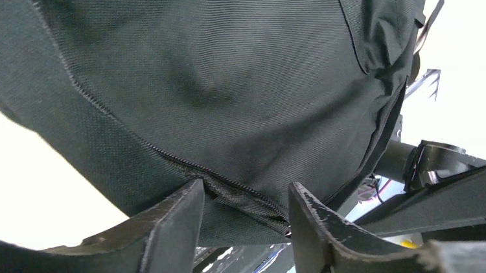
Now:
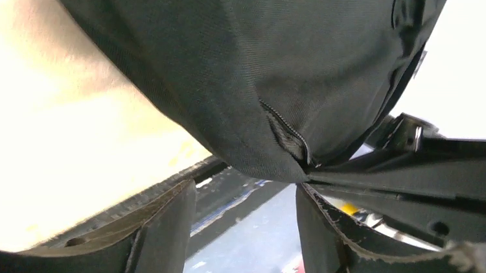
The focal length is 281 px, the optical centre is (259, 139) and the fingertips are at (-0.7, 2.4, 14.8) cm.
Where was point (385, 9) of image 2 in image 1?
[348, 57]
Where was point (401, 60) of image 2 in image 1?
[384, 99]
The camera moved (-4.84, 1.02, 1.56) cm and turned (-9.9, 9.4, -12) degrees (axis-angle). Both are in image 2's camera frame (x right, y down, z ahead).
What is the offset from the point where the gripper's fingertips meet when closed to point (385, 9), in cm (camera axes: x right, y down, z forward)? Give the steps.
In image 1: (348, 57)
Lens distortion: small
With the camera's turn undone = (348, 57) rotated by (9.9, -9.4, 12) degrees = (324, 23)
Parallax in x = 324 - 385 = -61 px
Pixels from centre = 324 - 259 = 65 px
Depth = (focal length × move right - pixels from centre × move ahead) / parallax = (281 × (-4.84) - 65 × 1.56) / (-61) = (-1360.04 - 101.4) / (-61) = -1461.44 / (-61) = 24.0 cm
Right of the camera ≈ 10.9 cm
Down from the camera ≈ -11.2 cm
From the fingertips = (right, down, depth) - fingertips = (10.9, -11.2, 24.0) - (-0.7, 2.4, 14.8) = (11.6, -13.6, 9.2) cm
Would the fingertips close on that exact spot? no
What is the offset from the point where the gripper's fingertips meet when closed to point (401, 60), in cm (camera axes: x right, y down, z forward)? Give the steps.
In image 1: (384, 99)
Lens distortion: small
With the camera's turn undone = (384, 99) rotated by (9.9, -9.4, 12) degrees = (346, 74)
Parallax in x = 346 - 401 = -55 px
Pixels from centre = 346 - 259 = 87 px
Depth = (focal length × move right - pixels from centre × move ahead) / parallax = (281 × (-4.84) - 87 × 1.56) / (-55) = (-1360.04 - 135.72) / (-55) = -1495.76 / (-55) = 27.2 cm
Right of the camera = (x - centre x) × depth / focal length = (401 - 259) × 27.2 / 281 = 13.7 cm
Down from the camera = (y - centre y) × depth / focal length = (60 - 139) × 27.2 / 281 = -7.6 cm
From the fingertips = (right, down, depth) - fingertips = (13.7, -7.6, 27.2) - (-0.7, 2.4, 14.8) = (14.4, -10.0, 12.4) cm
Would the fingertips close on that exact spot? no
